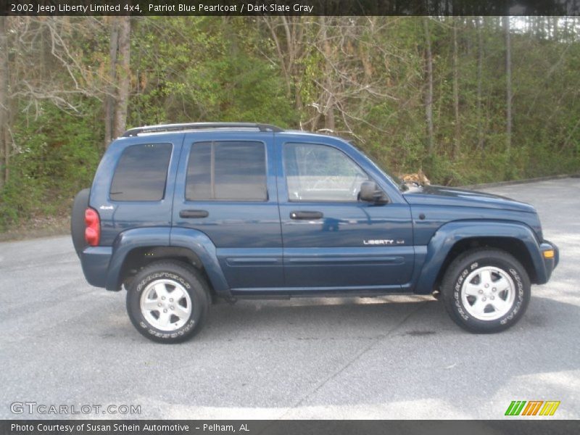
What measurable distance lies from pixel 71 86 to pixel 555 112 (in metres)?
24.7

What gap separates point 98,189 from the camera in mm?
5609

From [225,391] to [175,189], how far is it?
6.34ft

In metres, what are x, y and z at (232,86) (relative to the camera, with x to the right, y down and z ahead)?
(-1.82, -4.14, 19.50)

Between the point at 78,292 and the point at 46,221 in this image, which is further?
the point at 46,221

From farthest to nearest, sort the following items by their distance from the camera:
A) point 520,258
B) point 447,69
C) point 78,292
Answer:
1. point 447,69
2. point 78,292
3. point 520,258

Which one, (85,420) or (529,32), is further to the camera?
(529,32)

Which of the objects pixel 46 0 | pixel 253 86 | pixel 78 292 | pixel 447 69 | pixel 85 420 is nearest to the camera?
pixel 85 420

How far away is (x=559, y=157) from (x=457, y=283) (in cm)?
2818

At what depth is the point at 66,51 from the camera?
13.5 meters

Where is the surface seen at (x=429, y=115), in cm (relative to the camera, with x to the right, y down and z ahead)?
(560, -408, 2470)

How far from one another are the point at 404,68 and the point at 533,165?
37.0 ft

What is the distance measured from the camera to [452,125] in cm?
2761

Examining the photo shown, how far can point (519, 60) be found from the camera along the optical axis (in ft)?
99.3

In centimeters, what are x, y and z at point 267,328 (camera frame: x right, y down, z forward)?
(-22, 110, 611)

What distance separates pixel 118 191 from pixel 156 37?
39.6 ft

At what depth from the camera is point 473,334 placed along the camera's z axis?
18.6ft

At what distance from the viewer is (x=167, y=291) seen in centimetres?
562

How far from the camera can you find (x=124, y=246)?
5.47 metres

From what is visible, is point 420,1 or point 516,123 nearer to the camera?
point 420,1

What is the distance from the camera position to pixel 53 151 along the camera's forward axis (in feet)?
54.0

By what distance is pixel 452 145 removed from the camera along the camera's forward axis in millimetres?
27453

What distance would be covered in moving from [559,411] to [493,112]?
27756mm
